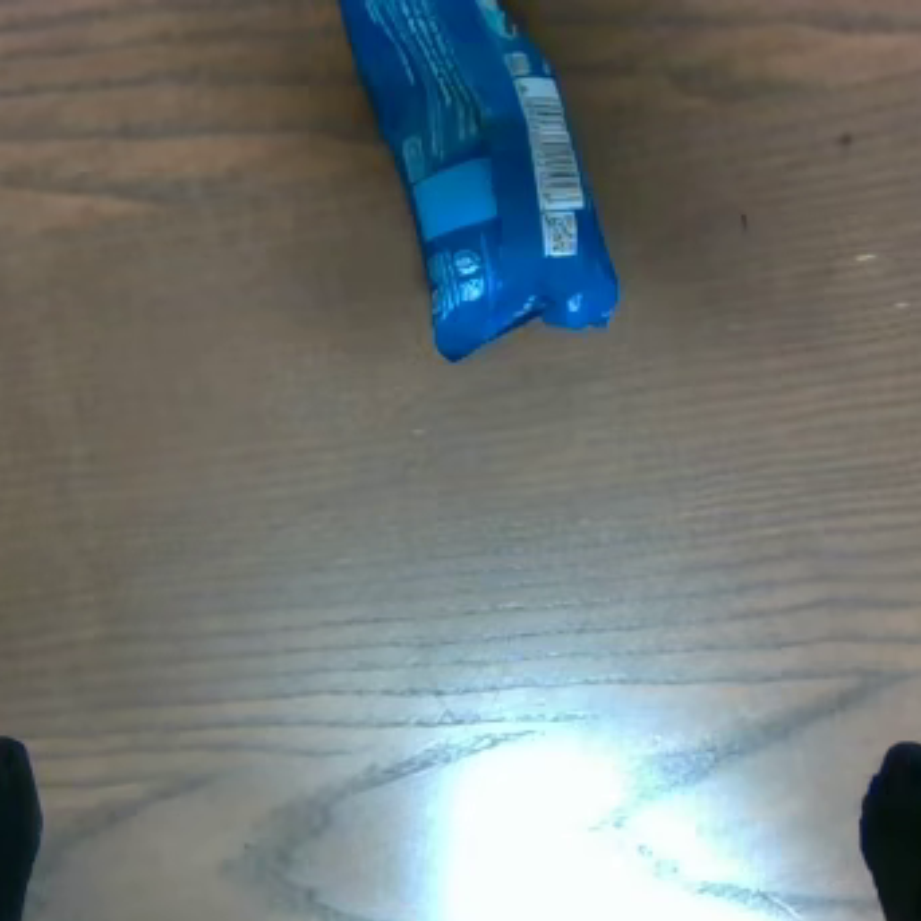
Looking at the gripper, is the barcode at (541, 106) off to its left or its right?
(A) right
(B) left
(A) right
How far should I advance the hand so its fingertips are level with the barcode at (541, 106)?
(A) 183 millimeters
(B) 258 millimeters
(A) 183 millimeters
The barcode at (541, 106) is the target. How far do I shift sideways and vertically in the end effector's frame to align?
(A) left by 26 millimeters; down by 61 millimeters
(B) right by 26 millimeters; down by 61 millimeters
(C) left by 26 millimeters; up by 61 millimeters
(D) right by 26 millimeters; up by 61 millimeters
(D) right by 26 millimeters; up by 61 millimeters
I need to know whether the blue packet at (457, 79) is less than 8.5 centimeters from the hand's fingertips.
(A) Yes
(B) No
(B) No
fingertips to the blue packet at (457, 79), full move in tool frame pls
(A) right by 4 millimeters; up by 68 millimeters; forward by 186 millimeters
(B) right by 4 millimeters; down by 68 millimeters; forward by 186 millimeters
(A) right by 4 millimeters; up by 68 millimeters; forward by 186 millimeters
